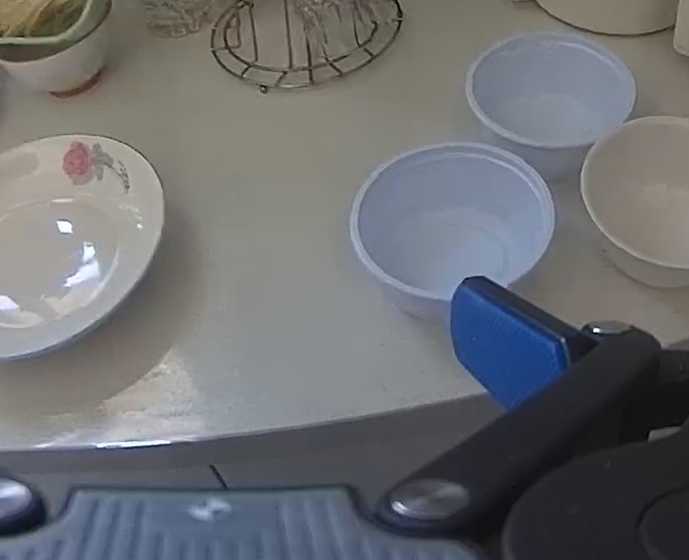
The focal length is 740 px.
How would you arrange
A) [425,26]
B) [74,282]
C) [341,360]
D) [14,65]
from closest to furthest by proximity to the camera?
[341,360] → [74,282] → [14,65] → [425,26]

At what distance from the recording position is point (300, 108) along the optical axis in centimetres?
56.6

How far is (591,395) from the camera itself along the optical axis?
0.082 meters

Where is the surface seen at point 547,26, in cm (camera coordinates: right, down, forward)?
(17.8, -20.4, 58.8)

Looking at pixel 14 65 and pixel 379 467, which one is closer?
pixel 379 467

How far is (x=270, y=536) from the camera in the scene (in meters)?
0.057

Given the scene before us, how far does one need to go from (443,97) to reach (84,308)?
1.001 feet

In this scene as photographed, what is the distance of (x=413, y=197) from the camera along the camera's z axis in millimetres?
462

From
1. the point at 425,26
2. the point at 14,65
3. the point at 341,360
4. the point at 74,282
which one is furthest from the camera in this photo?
the point at 425,26

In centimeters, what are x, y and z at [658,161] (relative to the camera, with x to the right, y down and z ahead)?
(20.6, -6.6, 45.1)

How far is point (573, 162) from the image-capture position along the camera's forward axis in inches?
18.42

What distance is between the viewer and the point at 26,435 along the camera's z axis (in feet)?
1.367

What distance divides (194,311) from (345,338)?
0.098m

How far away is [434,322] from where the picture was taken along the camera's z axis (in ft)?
1.413

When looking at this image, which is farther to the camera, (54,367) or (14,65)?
(14,65)

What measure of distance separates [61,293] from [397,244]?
0.224 m

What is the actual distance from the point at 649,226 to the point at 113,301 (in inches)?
13.26

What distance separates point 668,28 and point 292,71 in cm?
32.5

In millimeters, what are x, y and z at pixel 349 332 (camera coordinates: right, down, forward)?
(3, 32, 444)

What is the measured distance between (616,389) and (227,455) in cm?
35.4

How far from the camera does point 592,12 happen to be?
555 millimetres

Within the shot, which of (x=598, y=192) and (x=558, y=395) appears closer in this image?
(x=558, y=395)

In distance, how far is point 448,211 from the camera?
0.468 m
